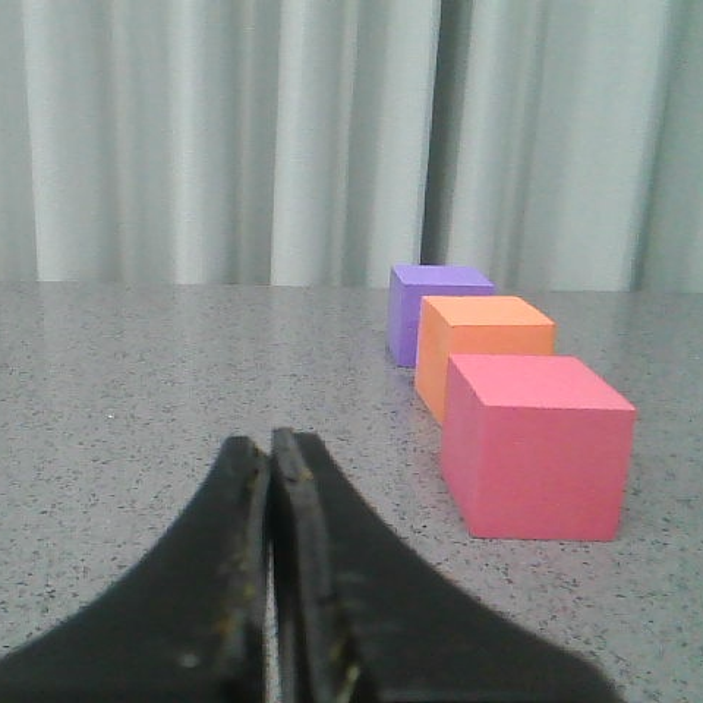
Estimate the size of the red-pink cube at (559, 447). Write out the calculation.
True span ≈ 8.2 cm
Opposite edges: (443, 444), (630, 450)
Span in the image = √((630 - 443)² + (450 - 444)²) = 187 px
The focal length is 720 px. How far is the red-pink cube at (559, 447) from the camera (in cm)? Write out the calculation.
Depth = focal length × true span / span in the image = 720 × 8.2 / 187 = 31.6 cm
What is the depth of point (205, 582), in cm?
7.4
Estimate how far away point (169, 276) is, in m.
0.734
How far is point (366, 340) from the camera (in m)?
0.552
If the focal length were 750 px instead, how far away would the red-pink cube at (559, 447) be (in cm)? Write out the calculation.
Depth = focal length × true span / span in the image = 750 × 8.2 / 187 = 32.9 cm
